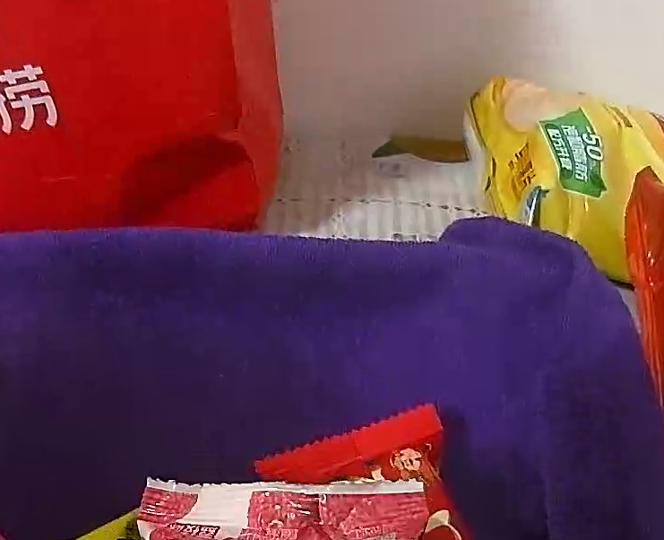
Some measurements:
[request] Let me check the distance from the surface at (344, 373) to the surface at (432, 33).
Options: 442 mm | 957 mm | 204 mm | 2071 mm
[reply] 204 mm
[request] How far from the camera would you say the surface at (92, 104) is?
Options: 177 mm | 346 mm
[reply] 177 mm
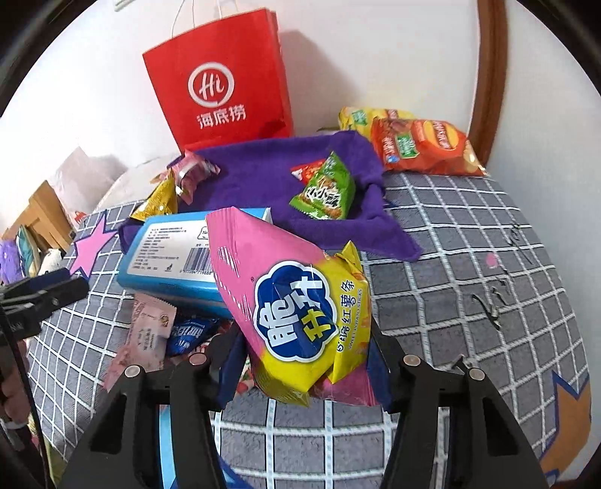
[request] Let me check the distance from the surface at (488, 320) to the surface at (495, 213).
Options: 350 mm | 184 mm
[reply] 184 mm
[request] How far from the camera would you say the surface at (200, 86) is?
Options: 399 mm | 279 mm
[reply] 279 mm
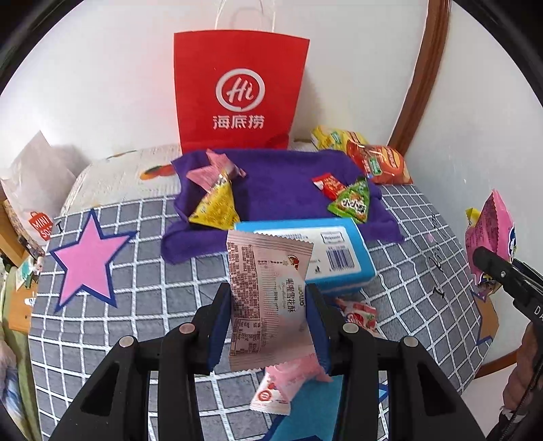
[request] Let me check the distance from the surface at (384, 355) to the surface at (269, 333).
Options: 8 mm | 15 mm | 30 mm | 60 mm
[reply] 60 mm
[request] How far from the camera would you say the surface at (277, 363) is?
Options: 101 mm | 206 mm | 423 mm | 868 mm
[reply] 101 mm
